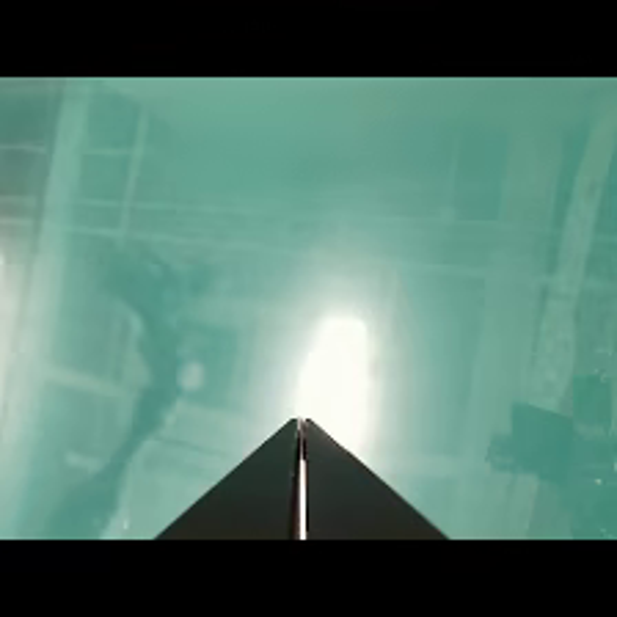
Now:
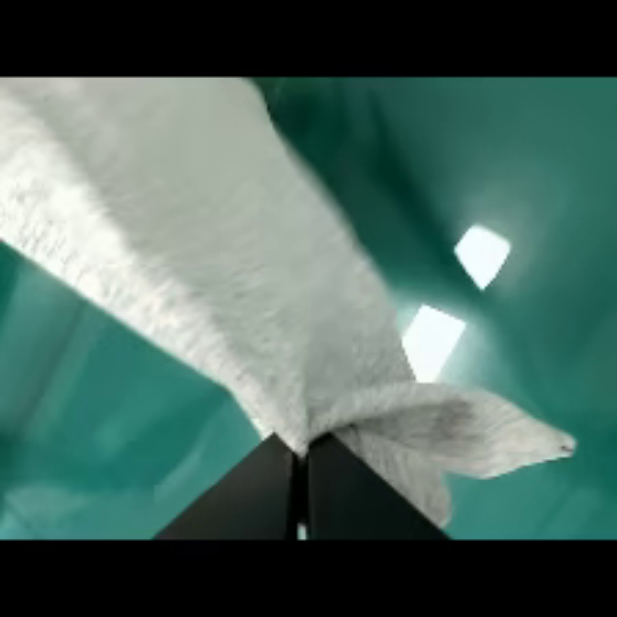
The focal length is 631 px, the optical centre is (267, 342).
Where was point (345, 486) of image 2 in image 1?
on the gripper
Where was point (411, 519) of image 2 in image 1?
on the gripper
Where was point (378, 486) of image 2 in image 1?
on the gripper
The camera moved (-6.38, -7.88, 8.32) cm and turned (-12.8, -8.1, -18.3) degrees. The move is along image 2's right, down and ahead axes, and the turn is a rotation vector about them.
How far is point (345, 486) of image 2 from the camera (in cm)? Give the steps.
Same point in image 1: it moves with the camera, so can't triangulate
Estimated depth ≈ 12.3 cm
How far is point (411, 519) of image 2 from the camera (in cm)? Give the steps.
Same point in image 1: it moves with the camera, so can't triangulate
Estimated depth ≈ 10.9 cm
